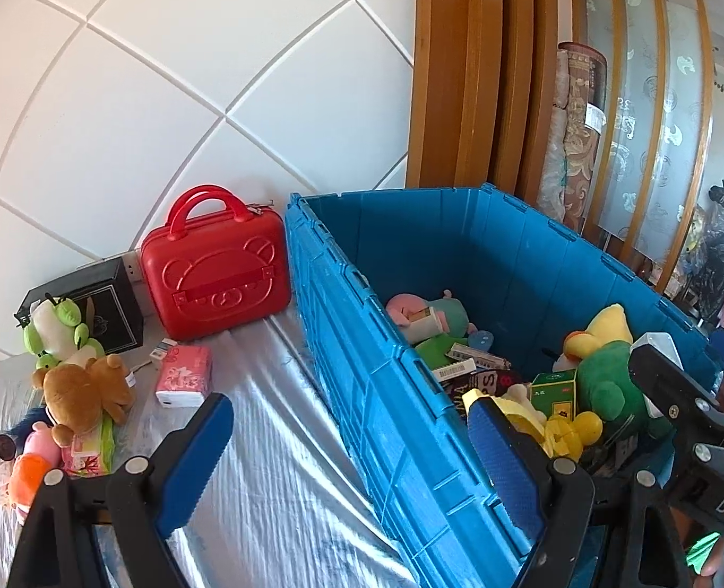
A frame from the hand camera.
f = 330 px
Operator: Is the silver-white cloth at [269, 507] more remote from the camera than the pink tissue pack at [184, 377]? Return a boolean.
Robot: False
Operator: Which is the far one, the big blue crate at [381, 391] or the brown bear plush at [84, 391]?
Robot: brown bear plush
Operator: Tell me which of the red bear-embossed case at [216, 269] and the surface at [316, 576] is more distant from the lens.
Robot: red bear-embossed case at [216, 269]
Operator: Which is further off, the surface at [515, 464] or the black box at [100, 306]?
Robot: black box at [100, 306]
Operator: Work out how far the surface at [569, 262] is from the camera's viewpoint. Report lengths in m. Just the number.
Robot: 0.438
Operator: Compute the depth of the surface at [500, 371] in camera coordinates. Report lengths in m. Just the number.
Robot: 0.358
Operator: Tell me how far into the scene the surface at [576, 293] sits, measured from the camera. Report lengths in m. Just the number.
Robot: 0.431
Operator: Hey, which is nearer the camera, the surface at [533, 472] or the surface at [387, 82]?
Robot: surface at [533, 472]
